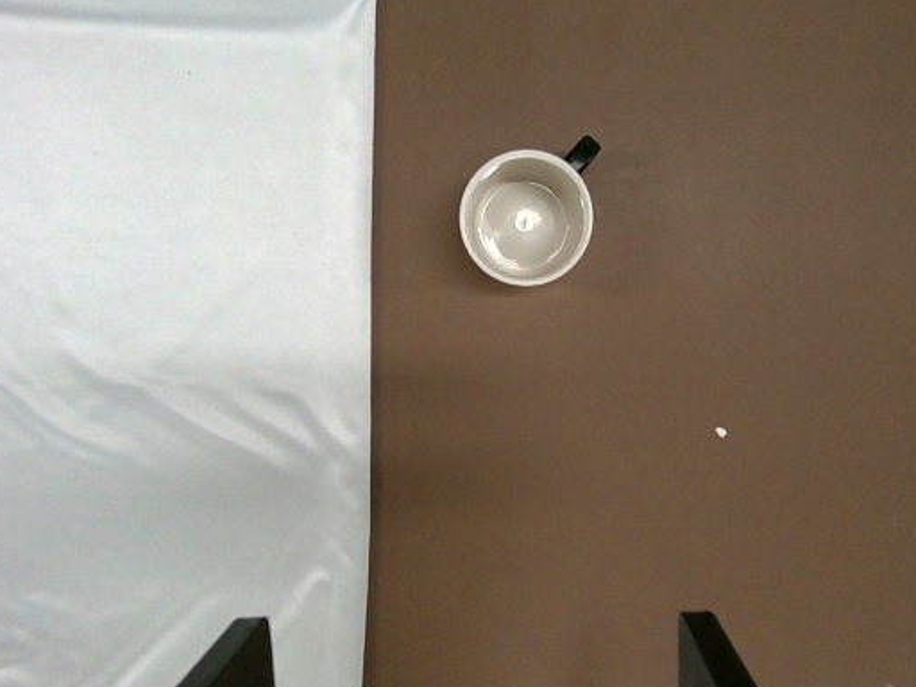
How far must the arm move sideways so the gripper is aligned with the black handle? right: 5.9 cm
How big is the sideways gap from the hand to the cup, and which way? right: 1.6 cm
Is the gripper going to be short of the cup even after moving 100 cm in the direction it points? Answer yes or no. no
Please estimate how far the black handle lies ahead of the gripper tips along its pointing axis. around 36.5 cm
